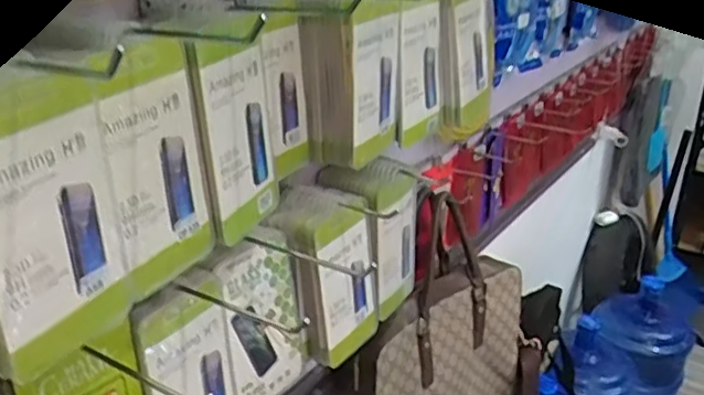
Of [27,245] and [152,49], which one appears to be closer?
[27,245]

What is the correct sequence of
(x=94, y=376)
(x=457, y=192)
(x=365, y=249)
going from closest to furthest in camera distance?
(x=94, y=376) < (x=365, y=249) < (x=457, y=192)

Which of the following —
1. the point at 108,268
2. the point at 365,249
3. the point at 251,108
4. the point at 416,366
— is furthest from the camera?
the point at 416,366

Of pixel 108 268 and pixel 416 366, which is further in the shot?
pixel 416 366

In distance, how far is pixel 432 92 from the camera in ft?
2.551

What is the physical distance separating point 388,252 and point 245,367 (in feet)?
0.724

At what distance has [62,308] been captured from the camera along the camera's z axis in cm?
39.7

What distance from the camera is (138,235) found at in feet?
1.479

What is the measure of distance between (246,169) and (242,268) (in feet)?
0.365

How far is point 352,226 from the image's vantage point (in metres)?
0.705

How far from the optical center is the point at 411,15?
70.0cm

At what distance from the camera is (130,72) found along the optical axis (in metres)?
0.428

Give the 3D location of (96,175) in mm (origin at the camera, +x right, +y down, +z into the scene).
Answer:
(-150, -13, 400)

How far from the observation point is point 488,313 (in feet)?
3.374

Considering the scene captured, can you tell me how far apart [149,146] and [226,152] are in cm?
7.7

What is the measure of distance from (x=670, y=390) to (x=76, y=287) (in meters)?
1.781

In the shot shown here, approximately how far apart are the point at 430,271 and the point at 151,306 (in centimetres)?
51.4

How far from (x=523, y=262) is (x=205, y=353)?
1951mm

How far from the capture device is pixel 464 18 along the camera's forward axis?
0.784 m

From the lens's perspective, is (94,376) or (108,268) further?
(94,376)

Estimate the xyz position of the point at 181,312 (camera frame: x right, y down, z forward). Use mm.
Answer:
(-133, 90, 535)

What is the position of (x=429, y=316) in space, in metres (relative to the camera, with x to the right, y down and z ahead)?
(0.107, 0.163, 0.940)

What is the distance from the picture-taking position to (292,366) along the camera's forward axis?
68.2cm
